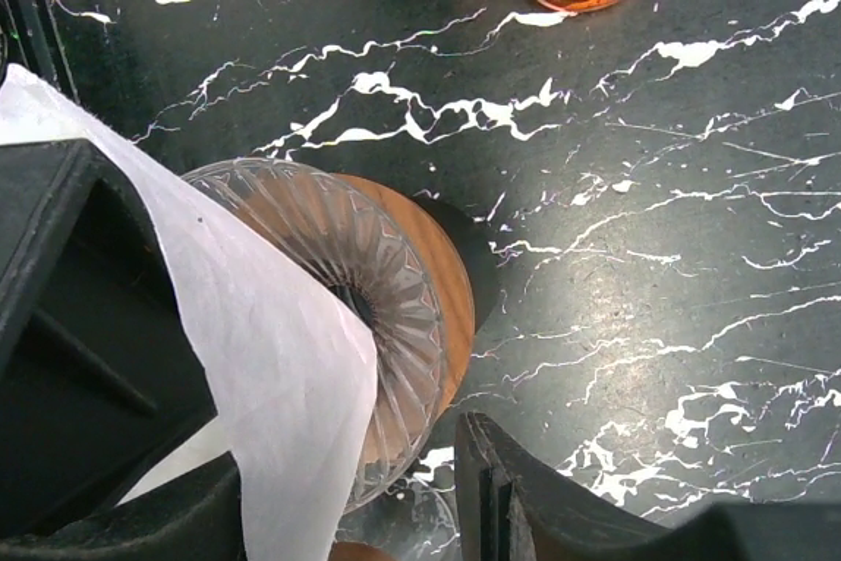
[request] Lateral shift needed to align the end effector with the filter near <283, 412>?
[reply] Left: 1.6 cm
